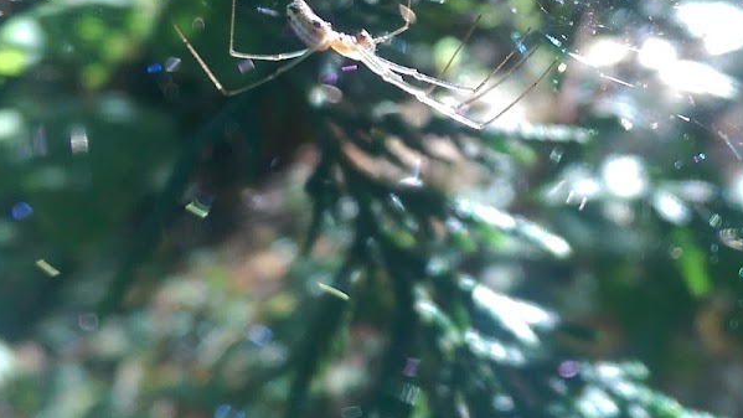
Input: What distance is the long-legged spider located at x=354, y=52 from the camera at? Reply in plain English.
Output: About 3.7 inches.
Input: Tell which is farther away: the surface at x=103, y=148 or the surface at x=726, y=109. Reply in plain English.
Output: The surface at x=103, y=148, I'd say.
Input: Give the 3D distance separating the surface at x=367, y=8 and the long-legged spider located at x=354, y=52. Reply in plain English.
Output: Straight line: 0.2 inches.
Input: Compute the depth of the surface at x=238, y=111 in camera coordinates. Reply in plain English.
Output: Approximately 4.0 inches.
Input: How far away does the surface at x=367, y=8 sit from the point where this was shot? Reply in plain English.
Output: It's 3.5 inches away.
